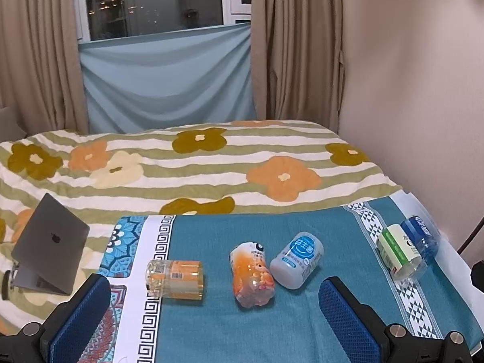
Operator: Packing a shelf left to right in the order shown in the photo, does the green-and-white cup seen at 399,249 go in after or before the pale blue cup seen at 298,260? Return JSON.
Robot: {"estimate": "after"}
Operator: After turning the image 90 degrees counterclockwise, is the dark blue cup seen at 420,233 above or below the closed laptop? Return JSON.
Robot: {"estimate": "above"}
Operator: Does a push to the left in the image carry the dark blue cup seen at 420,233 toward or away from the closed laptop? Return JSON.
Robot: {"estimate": "toward"}
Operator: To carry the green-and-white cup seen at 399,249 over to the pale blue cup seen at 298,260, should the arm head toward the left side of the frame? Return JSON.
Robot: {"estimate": "yes"}
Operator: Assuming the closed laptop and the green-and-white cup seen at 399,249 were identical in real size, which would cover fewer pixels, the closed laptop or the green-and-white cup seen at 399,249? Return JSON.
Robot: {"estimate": "the closed laptop"}
